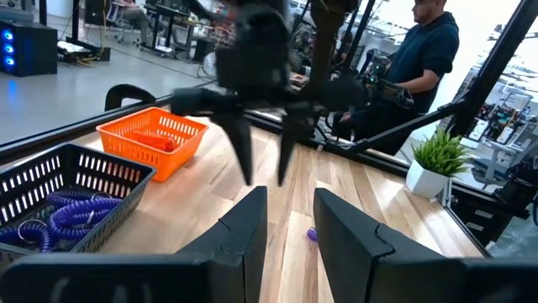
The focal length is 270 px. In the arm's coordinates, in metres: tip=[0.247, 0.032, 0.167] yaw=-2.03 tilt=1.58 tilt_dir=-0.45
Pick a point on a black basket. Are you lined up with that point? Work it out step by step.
Black basket: pixel (63, 210)
Where the gripper would land if lowered straight down: below the picture
Gap right in the picture ≈ -0.181 m
Gap up in the picture ≈ 0.134 m
Picture right, in the arm's axes = (cos(yaw), sin(yaw)) = (cos(-2.03), sin(-2.03)) = (-0.443, -0.896)
Picture up, in the arm's axes = (-sin(yaw), cos(yaw)) = (0.896, -0.443)
Move = gap right * picture right + gap up * picture up = -0.181 * (-0.443, -0.896) + 0.134 * (0.896, -0.443) = (0.200, 0.103) m
Goal = tip + move = (0.247, 0.032) + (0.200, 0.103) = (0.447, 0.135) m
Distance to move = sqrt(0.200^2 + 0.103^2) = 0.225 m
Lined up (within 0.02 m)? 0.225 >= 0.02, so no
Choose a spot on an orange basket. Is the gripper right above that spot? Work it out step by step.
Orange basket: pixel (154, 136)
Where the gripper would land if lowered straight down: below the picture
Gap right in the picture ≈ -0.183 m
Gap up in the picture ≈ 0.350 m
Picture right, in the arm's axes = (cos(yaw), sin(yaw)) = (cos(-2.03), sin(-2.03)) = (-0.443, -0.896)
Picture up, in the arm's axes = (-sin(yaw), cos(yaw)) = (0.896, -0.443)
Move = gap right * picture right + gap up * picture up = -0.183 * (-0.443, -0.896) + 0.350 * (0.896, -0.443) = (0.395, 0.009) m
Goal = tip + move = (0.247, 0.032) + (0.395, 0.009) = (0.642, 0.041) m
Distance to move = sqrt(0.395^2 + 0.009^2) = 0.395 m
Lined up (within 0.02 m)? 0.395 >= 0.02, so no
